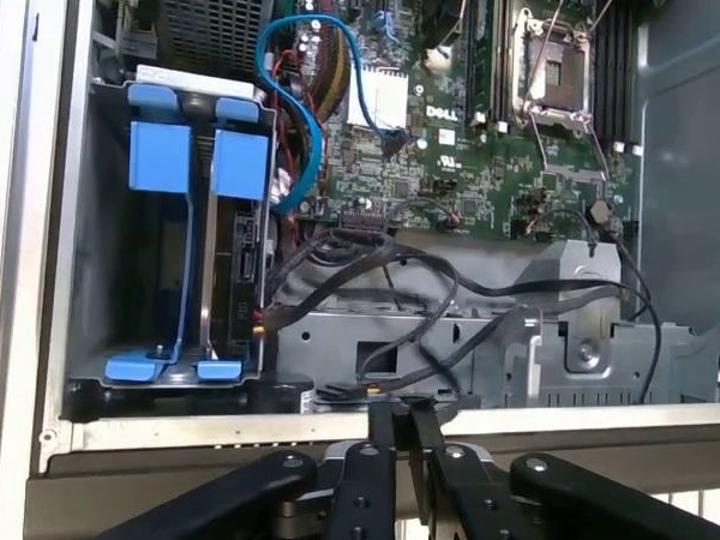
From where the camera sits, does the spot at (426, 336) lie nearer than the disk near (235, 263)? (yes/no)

no

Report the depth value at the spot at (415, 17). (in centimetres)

Roughly 36.3 centimetres.

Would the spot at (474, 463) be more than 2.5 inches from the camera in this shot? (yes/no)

yes

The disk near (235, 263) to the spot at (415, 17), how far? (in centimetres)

27.2 centimetres or so.

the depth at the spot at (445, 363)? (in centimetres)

The depth is 26.9 centimetres.

